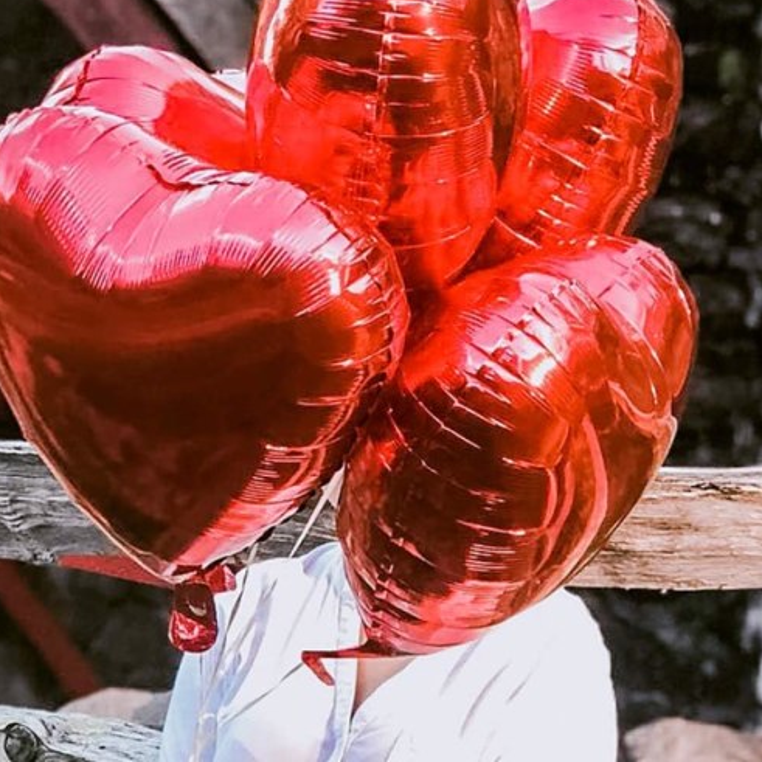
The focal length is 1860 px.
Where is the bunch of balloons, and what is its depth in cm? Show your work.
Pixel: (353, 269)
Endpoints: (55, 467), (675, 58)
Apparent size = sqrt((675 - 55)^2 + (467 - 58)^2) = 743 px
Actual size ≈ 72.7 cm
Distance = focal length * actual size / apparent size = 1860 * 72.7 / 743 = 182.0 cm
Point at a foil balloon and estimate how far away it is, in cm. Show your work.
Pixel: (169, 322)
Endpoints: (44, 107), (286, 512)
Apparent size = sqrt((286 - 44)^2 + (512 - 107)^2) = 472 px
Actual size ≈ 45.6 cm
Distance = focal length * actual size / apparent size = 1860 * 45.6 / 472 = 179.7 cm
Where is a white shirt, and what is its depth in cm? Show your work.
Pixel: (412, 708)
Endpoints: (179, 674), (613, 696)
Apparent size = sqrt((613 - 179)^2 + (696 - 674)^2) = 435 px
Actual size ≈ 49.8 cm
Distance = focal length * actual size / apparent size = 1860 * 49.8 / 435 = 212.9 cm
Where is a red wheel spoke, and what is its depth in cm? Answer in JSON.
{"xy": [39, 626], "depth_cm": 415.3}
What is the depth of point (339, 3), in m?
1.805
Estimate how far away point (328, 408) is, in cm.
179.1
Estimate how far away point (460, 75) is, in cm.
181.0
